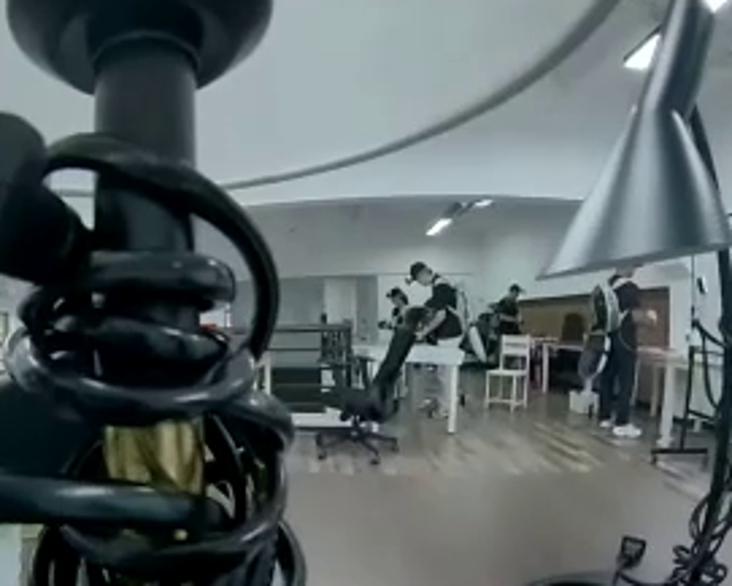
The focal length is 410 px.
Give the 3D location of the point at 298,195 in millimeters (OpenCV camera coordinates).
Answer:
(-593, -919, 3926)

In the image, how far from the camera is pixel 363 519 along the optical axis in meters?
0.465

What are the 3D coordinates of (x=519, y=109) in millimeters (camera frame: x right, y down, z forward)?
(1445, -1640, 3909)

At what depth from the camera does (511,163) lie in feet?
12.912

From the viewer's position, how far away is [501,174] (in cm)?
394.2

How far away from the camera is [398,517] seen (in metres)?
0.485

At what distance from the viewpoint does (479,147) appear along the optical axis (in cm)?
393.6

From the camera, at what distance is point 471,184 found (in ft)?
12.937

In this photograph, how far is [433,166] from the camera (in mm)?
3939

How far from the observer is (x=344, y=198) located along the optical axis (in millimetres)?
3957

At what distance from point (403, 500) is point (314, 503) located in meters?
0.124

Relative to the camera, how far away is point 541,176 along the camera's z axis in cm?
393.6

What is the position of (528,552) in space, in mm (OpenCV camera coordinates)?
(195, 260, 410)
